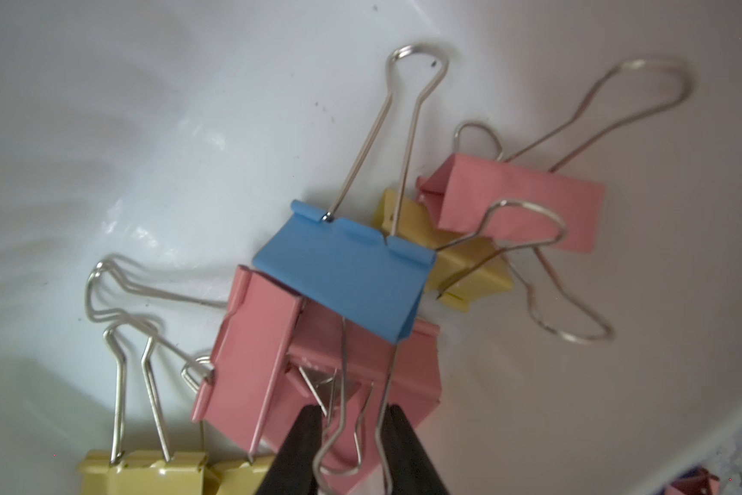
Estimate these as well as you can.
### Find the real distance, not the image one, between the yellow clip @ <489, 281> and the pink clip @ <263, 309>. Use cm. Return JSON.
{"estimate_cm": 7.5}

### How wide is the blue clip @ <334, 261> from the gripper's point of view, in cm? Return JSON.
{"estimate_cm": 2.6}

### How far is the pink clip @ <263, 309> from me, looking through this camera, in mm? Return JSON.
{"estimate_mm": 90}

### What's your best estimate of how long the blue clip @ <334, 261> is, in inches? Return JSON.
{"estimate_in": 1.9}

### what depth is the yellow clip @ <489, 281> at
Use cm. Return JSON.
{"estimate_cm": 9.8}

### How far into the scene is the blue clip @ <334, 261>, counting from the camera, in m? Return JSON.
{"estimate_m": 0.086}

